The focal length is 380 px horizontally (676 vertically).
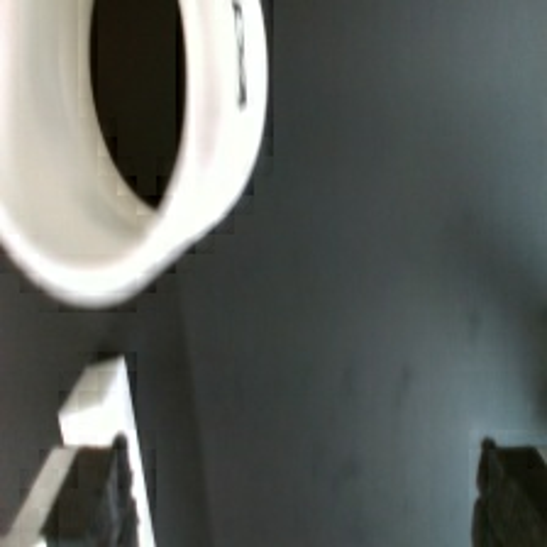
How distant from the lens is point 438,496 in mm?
224

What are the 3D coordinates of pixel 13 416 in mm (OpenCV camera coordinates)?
(-144, 45, 211)

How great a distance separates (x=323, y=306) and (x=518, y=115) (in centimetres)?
11.1

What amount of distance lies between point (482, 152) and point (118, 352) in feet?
0.648

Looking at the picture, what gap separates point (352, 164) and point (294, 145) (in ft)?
0.099

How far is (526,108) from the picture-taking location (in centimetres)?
19.3

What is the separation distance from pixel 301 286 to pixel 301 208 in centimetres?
2.4

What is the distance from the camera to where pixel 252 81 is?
15.7 centimetres

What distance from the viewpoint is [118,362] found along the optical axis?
0.205m

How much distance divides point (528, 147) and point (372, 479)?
0.421 feet

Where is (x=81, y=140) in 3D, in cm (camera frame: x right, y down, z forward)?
(-8.0, -3.0, 15.9)

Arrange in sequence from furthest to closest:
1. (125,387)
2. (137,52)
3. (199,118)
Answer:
1. (125,387)
2. (137,52)
3. (199,118)

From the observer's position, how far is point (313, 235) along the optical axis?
0.200 m

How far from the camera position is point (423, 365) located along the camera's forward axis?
0.695 ft

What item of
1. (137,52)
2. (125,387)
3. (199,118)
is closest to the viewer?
(199,118)

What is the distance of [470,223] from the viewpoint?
0.201 m

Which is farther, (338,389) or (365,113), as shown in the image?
(338,389)

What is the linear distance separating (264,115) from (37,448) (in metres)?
0.162

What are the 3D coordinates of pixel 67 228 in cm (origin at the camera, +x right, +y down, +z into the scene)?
(-6.3, -0.7, 11.6)

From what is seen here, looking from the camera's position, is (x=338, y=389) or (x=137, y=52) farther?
(x=338, y=389)

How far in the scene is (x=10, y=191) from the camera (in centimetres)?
10.4

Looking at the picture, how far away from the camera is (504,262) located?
204 millimetres
